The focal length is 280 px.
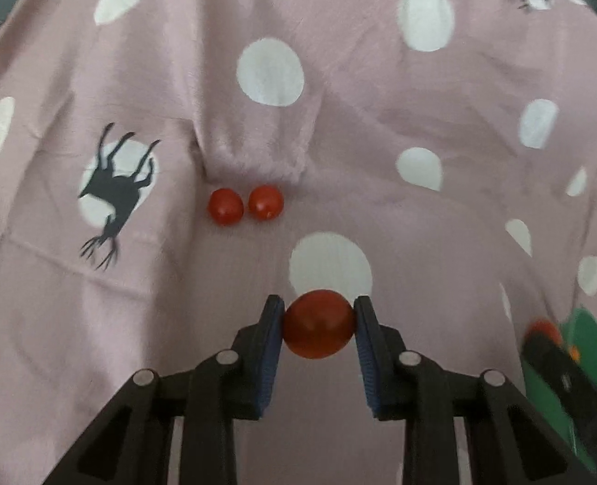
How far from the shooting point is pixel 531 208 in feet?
1.08

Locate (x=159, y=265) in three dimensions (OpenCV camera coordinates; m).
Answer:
(-0.081, 0.014, 0.150)

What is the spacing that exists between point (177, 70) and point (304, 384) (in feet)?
0.82

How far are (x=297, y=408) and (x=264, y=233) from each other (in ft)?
0.42

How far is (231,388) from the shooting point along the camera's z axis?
74 mm

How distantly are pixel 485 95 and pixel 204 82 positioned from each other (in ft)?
0.92

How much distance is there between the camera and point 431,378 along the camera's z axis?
0.07 m

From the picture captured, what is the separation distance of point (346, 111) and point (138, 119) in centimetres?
19.8

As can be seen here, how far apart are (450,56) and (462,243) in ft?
0.62

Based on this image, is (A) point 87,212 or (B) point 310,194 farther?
(B) point 310,194

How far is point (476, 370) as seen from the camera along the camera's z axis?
0.19 m

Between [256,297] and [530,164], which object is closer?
[256,297]

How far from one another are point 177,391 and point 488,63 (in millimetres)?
346

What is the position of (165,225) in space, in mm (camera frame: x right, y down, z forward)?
(-83, -10, 162)

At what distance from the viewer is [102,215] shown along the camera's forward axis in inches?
6.70

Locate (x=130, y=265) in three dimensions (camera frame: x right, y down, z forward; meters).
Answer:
(-0.103, 0.015, 0.152)

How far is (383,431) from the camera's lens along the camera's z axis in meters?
0.16

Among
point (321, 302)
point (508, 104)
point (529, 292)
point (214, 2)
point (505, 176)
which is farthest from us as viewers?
point (505, 176)

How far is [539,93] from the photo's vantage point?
20.3cm

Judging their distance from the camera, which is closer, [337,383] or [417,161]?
[337,383]

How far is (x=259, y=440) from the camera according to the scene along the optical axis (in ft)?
0.46

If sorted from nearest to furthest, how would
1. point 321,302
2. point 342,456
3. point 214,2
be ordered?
point 321,302 → point 342,456 → point 214,2

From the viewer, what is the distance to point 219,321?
17.4 centimetres
